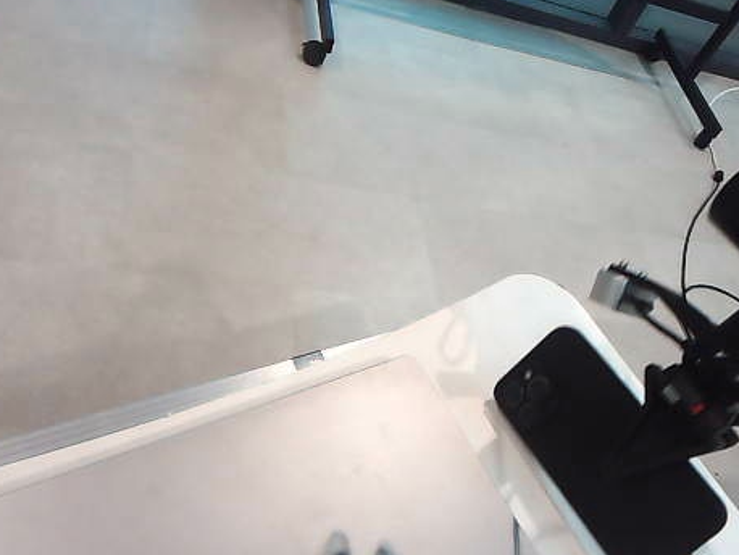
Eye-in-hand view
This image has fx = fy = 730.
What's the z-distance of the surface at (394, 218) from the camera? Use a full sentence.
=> Relative to the camera, the surface at (394, 218) sits at a depth of 1626 millimeters.
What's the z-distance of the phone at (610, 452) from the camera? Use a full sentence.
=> Relative to the camera, the phone at (610, 452) sits at a depth of 483 millimeters.
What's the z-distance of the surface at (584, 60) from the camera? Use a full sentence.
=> Relative to the camera, the surface at (584, 60) sits at a depth of 2389 millimeters.
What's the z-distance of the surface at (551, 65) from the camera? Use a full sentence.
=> Relative to the camera, the surface at (551, 65) sits at a depth of 2302 millimeters.
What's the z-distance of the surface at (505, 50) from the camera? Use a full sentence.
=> Relative to the camera, the surface at (505, 50) sits at a depth of 2261 millimeters.
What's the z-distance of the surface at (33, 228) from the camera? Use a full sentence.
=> Relative to the camera, the surface at (33, 228) sits at a depth of 1331 millimeters.
